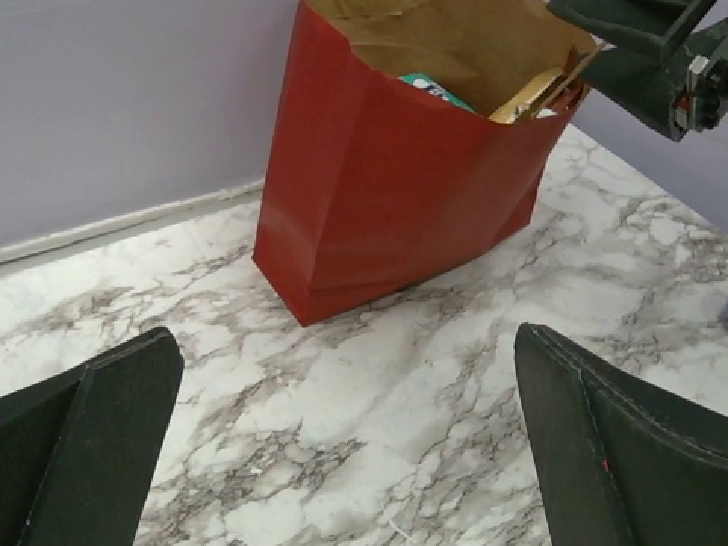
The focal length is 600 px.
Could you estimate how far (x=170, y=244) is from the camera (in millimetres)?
633

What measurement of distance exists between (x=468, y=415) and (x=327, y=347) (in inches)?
5.60

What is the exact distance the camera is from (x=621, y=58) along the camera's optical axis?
0.383 metres

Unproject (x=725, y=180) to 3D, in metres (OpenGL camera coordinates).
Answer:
(0.466, 0.119, -0.748)

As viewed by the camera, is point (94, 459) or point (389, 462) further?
point (389, 462)

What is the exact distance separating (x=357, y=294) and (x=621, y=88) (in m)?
0.287

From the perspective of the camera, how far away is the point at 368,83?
1.361 feet

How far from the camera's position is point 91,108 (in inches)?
22.20

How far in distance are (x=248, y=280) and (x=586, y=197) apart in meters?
0.445

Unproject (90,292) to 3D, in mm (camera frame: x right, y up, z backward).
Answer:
(-266, -19, -578)

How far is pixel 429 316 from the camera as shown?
1.951 feet

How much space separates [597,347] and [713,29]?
0.322m

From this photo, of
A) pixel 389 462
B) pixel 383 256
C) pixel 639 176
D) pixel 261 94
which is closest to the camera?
pixel 389 462

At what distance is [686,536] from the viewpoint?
7.1cm

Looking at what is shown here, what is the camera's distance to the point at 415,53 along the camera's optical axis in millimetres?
647

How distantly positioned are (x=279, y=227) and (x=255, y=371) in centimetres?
13.4

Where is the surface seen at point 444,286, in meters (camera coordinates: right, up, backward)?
(0.085, -0.014, -0.625)

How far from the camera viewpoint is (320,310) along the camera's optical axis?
0.558 m

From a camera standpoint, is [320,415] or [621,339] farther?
[621,339]

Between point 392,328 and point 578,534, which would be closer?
point 578,534

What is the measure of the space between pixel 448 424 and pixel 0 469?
0.463 metres

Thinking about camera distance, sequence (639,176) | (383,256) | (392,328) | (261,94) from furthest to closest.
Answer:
(639,176) > (261,94) > (392,328) > (383,256)

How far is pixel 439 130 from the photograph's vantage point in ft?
1.400
